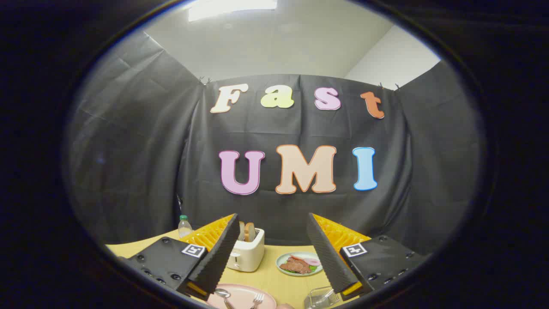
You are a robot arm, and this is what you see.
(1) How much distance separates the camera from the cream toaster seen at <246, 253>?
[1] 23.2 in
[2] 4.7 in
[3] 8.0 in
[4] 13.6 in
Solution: 4
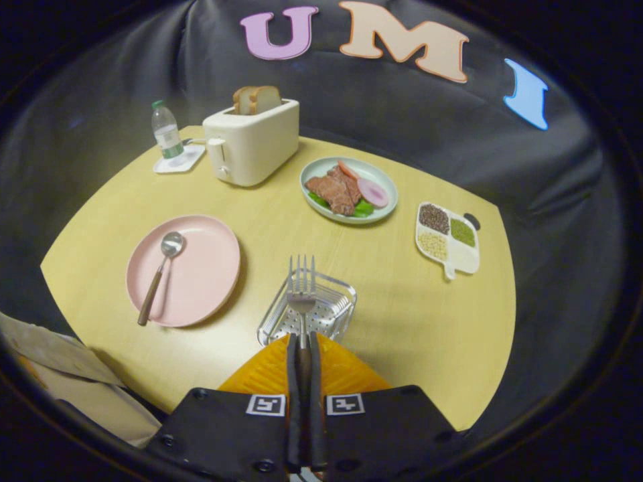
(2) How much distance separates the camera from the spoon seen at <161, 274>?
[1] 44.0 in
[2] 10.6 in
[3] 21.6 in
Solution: 2
